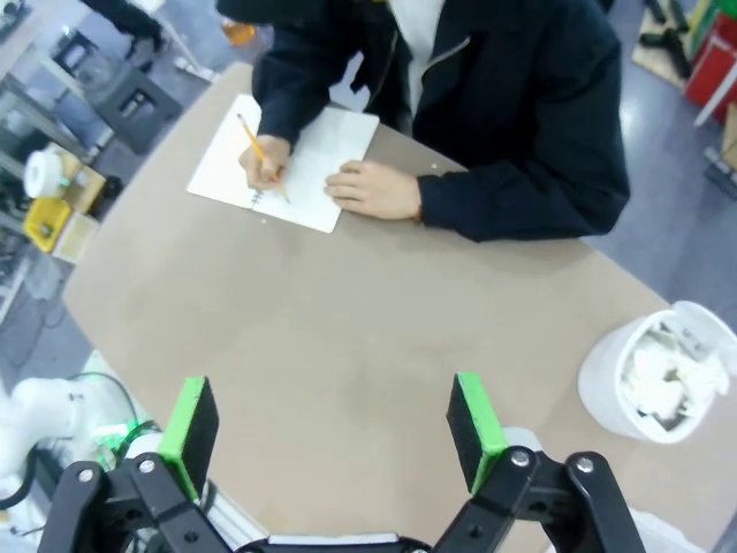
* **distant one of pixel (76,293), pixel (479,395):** Pixel (76,293).
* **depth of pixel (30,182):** 140 centimeters.
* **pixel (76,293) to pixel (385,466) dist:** 64 centimeters.
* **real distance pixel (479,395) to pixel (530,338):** 44 centimeters.
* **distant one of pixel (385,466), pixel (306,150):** Pixel (306,150).
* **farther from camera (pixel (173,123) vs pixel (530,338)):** Pixel (173,123).
